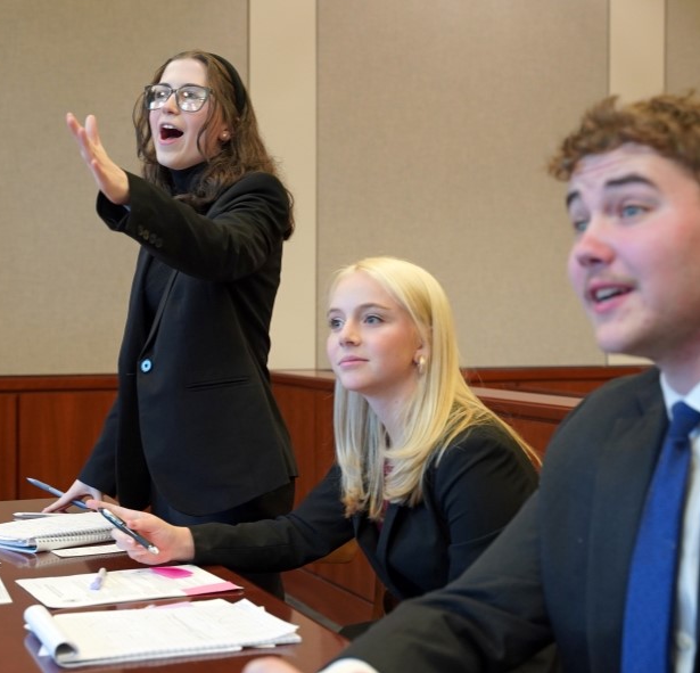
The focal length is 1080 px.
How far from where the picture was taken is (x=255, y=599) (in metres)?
1.73

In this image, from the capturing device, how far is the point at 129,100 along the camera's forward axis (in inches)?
227

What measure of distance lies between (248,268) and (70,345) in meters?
3.65

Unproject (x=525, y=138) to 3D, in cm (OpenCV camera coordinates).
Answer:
(107, -121, 661)

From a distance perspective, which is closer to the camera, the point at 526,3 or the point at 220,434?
the point at 220,434

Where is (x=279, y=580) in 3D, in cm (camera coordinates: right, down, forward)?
(-15, 53, 237)

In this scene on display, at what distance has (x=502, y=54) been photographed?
6547 millimetres

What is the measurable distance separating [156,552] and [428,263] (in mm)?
4683

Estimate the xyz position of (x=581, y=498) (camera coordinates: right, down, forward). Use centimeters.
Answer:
(28, 19, 129)

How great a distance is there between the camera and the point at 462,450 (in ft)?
6.75

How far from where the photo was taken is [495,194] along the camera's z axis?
6582 millimetres

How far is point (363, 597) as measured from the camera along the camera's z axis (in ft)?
15.2

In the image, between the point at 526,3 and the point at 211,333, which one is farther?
the point at 526,3

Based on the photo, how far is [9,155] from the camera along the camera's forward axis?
18.4 feet

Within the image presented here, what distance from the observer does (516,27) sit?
6.57 metres

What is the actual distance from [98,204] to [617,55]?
17.7 ft

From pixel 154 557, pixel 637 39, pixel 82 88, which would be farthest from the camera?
pixel 637 39

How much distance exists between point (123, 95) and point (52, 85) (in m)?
0.36

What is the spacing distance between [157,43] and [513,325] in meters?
2.66

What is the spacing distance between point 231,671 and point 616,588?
495mm

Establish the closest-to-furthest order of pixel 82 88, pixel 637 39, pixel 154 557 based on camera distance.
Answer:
pixel 154 557 < pixel 82 88 < pixel 637 39

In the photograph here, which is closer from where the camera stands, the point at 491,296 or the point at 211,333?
the point at 211,333

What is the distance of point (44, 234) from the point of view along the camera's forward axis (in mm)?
5680
